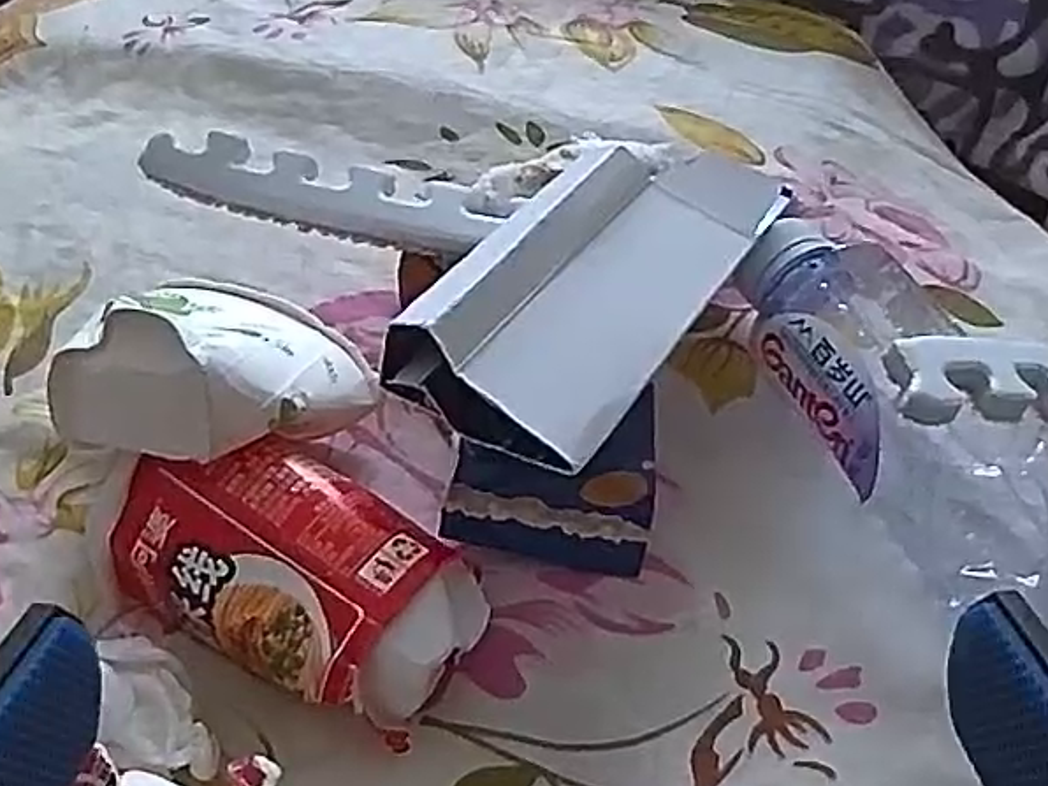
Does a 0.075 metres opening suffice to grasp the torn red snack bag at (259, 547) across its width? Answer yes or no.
Yes

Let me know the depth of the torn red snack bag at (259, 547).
Around 9.9 inches

